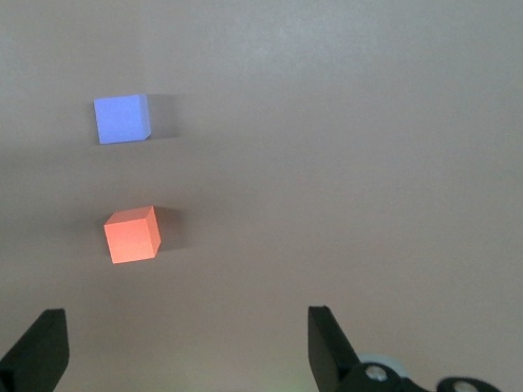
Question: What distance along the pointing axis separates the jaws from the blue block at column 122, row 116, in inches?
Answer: 15.1 inches

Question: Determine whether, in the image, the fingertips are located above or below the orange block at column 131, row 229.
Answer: Below

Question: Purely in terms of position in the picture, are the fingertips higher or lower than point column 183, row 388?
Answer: Higher

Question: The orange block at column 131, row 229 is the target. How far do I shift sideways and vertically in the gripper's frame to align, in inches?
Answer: 4.0 inches to the left, 3.1 inches down

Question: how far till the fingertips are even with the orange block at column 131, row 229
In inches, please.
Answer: 15.9 inches

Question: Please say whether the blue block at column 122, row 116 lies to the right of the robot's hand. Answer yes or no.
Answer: No

